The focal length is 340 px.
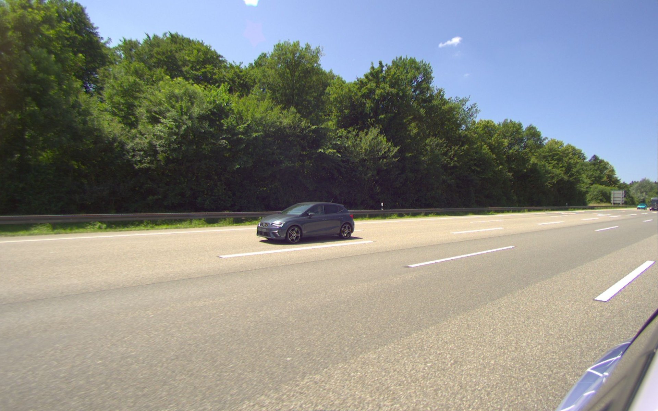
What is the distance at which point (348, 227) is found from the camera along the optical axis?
44.6 ft

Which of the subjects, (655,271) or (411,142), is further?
(411,142)

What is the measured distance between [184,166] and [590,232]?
23724mm

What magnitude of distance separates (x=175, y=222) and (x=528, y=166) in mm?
59289

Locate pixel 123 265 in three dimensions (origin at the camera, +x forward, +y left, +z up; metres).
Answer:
(7.62, 4.51, -1.39)

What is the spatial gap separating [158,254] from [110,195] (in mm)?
14980

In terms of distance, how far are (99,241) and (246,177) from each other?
15481mm

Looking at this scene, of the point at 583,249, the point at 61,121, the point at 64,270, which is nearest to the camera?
the point at 64,270

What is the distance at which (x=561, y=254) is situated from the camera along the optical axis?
9767 mm

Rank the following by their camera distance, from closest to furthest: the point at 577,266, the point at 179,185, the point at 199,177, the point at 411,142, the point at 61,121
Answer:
the point at 577,266, the point at 61,121, the point at 179,185, the point at 199,177, the point at 411,142

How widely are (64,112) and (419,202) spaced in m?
34.7

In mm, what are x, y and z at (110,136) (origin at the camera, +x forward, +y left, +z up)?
(19753, 12419, 3667)

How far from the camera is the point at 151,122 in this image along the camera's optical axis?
25444mm

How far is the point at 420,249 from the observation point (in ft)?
34.9

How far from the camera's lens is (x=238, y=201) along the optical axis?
25.7 meters

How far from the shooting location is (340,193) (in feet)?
109

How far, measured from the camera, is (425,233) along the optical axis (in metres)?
16.1

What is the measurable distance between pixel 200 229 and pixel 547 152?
79.7 metres

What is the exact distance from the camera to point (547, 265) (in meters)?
8.02

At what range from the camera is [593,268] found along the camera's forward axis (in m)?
7.76

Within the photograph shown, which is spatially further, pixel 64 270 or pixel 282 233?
pixel 282 233

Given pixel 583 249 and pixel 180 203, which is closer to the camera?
pixel 583 249

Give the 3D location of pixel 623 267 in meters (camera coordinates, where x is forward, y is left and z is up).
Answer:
(8.01, -7.03, -1.49)
